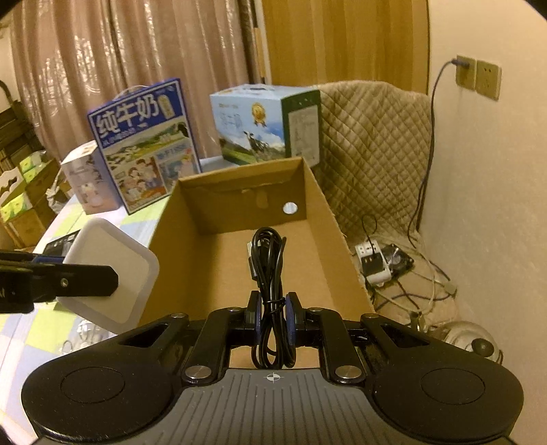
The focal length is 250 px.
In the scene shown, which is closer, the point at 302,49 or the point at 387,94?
the point at 302,49

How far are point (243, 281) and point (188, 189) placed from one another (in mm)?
177

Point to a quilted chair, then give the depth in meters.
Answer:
[372, 144], 0.685 meters

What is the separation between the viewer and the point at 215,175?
39.7 centimetres

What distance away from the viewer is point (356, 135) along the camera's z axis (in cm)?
66.0

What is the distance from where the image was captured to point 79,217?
613mm

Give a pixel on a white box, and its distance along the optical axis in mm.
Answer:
[85,178], 531 mm

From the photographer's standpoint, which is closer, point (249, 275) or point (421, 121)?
point (249, 275)

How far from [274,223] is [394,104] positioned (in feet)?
1.709

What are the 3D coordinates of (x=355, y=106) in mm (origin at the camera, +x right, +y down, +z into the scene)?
(229, -361, 623)

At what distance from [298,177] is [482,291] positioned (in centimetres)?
60.3

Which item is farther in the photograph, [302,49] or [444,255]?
[444,255]

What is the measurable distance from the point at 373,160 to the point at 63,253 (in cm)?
83.5

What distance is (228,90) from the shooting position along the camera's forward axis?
23.87 inches

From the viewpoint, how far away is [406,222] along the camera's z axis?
835 mm

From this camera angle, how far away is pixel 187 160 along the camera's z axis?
59.7 centimetres

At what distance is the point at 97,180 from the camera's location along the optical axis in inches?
21.24

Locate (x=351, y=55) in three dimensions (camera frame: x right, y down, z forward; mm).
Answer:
(222, -509, 563)

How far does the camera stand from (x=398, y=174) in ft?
2.411

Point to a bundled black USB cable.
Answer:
(270, 270)
